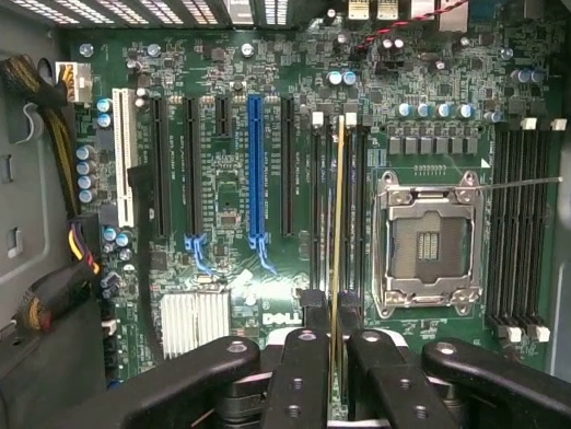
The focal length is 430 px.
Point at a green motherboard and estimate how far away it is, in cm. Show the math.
Pixel: (217, 87)
Opposite edges: (83, 207), (557, 167)
Span in pixels = sqrt((557 - 83)**2 + (207 - 167)**2) = 476 px
Physical span ~ 32.4 cm
Distance from the camera = focal length * physical span / span in pixels = 430 * 32.4 / 476 = 29.3 cm
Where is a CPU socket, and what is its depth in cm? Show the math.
Pixel: (428, 227)
Opposite edges: (427, 186), (427, 305)
Span in pixels = 305 - 186 = 119 px
Physical span ~ 8.4 cm
Distance from the camera = focal length * physical span / span in pixels = 430 * 8.4 / 119 = 30.4 cm
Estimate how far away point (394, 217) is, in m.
0.290
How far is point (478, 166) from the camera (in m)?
0.295
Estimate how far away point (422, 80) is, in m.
0.286
